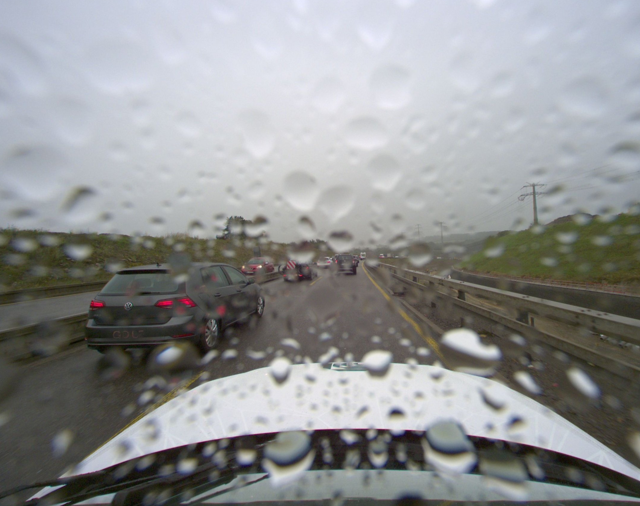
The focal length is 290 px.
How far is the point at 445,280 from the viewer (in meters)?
6.15

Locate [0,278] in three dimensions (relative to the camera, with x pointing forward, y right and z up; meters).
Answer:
(18.21, -18.19, -1.46)

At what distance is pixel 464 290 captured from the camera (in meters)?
5.26

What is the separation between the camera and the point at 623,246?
2114 inches

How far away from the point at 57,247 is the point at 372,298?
25629mm

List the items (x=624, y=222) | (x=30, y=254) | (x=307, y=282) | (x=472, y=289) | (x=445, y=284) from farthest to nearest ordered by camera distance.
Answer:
(x=624, y=222), (x=30, y=254), (x=307, y=282), (x=445, y=284), (x=472, y=289)

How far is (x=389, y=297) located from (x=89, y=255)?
26734mm

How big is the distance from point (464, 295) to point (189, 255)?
39682 mm

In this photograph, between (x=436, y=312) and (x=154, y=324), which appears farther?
(x=436, y=312)

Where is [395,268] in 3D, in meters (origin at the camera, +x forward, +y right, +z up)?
(12.83, 3.46, -0.69)

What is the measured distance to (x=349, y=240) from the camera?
2219 cm

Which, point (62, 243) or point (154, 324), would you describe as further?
point (62, 243)

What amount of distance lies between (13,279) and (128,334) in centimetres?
2114

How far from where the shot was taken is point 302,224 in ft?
55.6

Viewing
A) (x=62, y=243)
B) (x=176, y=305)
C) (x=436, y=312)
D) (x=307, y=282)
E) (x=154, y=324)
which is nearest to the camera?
(x=154, y=324)

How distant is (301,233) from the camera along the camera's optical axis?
16977mm

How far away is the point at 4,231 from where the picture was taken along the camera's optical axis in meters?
22.8

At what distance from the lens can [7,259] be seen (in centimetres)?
1980

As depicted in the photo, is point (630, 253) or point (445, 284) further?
point (630, 253)

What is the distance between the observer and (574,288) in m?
50.5

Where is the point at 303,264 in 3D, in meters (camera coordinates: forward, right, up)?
(17.02, -0.88, -0.65)

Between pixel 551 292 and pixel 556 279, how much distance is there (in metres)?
5.96

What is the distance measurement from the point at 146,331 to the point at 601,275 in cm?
7049
